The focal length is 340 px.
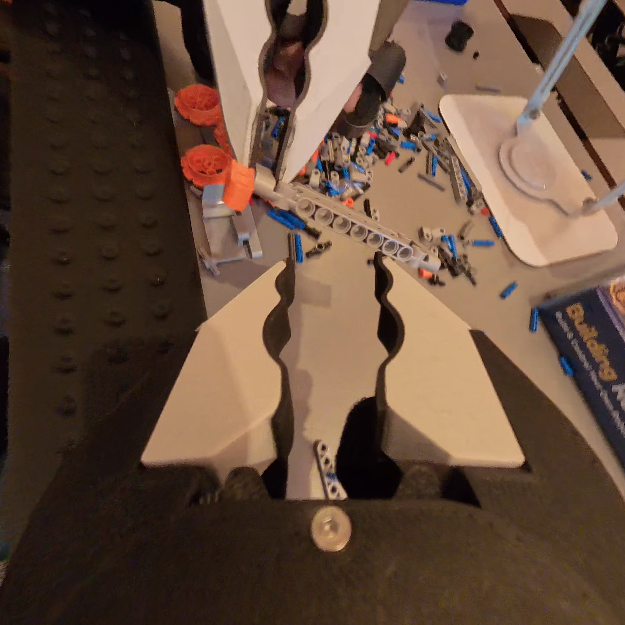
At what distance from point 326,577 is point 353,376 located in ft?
0.67

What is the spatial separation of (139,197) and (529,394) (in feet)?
0.82

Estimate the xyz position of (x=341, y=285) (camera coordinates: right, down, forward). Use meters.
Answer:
(0.024, -0.023, 0.269)

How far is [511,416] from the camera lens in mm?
69

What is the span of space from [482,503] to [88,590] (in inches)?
2.26

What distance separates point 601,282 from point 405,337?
1.223ft

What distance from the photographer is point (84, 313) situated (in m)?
0.20

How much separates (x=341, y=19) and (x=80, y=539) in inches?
6.55

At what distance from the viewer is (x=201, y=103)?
11.23 inches

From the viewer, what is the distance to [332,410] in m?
0.24

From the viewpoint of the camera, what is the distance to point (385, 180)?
0.32 m

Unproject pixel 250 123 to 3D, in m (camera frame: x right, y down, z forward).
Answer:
(-0.021, -0.066, 0.116)

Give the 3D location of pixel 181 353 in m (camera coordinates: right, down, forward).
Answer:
(-0.032, 0.010, 0.088)

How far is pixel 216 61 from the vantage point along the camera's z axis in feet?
0.38

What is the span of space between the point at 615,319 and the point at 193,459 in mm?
309

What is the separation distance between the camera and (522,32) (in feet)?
1.57

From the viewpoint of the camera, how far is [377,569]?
4.7 centimetres

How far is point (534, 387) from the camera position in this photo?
7.5cm
